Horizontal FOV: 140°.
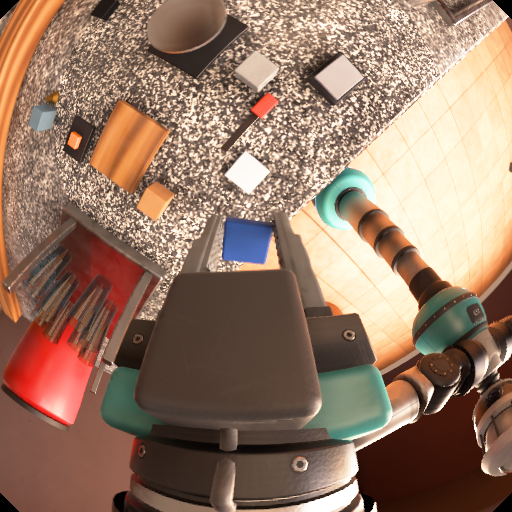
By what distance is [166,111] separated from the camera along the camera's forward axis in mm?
296

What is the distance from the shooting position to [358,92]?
0.905 feet

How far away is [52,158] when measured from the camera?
30.3 centimetres

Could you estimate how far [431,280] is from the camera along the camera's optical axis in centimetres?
43.6

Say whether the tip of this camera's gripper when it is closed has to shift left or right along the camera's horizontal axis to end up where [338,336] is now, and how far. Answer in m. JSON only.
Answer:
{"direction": "right", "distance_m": 0.031}

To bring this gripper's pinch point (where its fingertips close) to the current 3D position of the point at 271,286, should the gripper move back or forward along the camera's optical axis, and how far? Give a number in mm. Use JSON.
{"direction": "back", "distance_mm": 120}

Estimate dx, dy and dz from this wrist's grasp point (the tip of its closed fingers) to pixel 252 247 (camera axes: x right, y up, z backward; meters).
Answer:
(0.004, -0.020, -0.003)

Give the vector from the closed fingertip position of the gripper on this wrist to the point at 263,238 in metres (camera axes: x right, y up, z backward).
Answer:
(0.012, -0.013, 0.002)

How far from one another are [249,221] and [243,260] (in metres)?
0.035

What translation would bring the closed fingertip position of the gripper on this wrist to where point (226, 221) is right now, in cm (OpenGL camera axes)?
(-1.6, -0.1, 1.0)

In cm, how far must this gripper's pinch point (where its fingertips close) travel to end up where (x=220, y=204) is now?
26.4

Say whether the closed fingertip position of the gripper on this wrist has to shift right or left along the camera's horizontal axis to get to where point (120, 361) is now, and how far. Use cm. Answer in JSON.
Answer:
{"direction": "left", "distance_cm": 3.6}

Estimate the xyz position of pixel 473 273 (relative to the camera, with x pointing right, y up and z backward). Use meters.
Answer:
(3.260, -0.262, -1.926)

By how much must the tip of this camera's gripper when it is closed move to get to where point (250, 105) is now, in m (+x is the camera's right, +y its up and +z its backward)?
(-0.003, 0.236, -0.135)

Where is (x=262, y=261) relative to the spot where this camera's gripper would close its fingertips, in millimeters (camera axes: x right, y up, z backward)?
(12, -31, -11)

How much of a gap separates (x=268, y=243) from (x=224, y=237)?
0.035 metres

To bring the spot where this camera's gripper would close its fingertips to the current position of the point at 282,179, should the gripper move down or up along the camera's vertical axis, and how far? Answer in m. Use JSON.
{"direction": "up", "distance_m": 0.120}

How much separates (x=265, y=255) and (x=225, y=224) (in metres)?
0.042

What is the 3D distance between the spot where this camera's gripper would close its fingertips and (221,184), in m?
0.254

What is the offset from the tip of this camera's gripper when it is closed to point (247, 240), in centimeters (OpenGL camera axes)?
(0.0, -1.4, 0.1)
